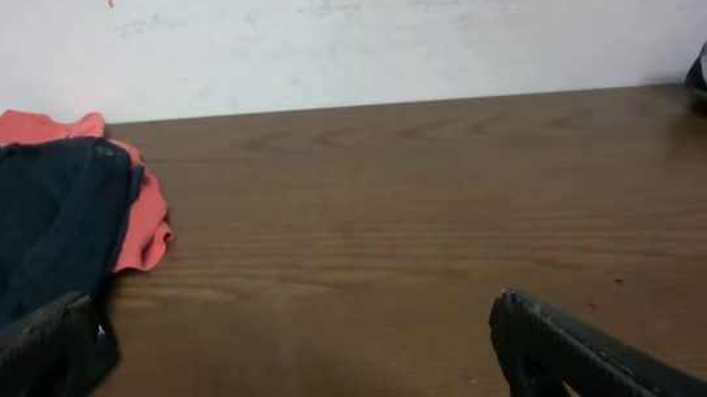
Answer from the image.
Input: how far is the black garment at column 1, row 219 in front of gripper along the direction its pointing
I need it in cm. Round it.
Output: 20 cm
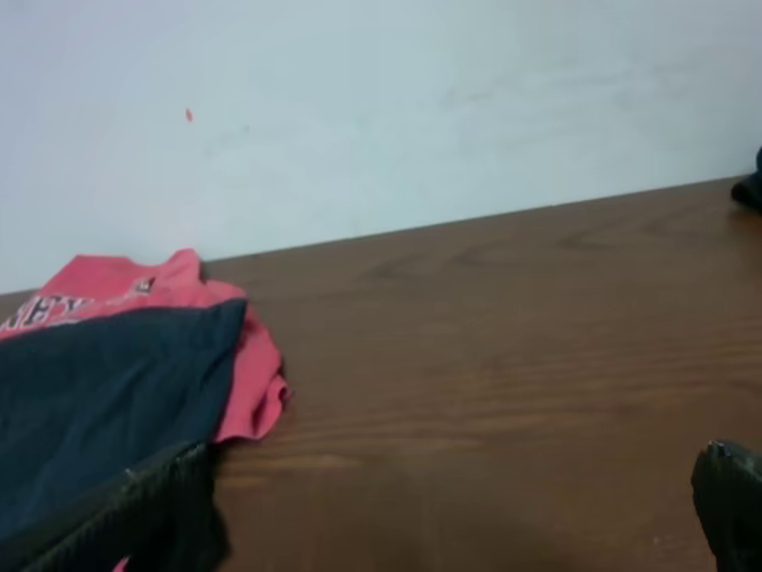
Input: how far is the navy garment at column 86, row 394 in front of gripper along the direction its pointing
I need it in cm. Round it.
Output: 21 cm
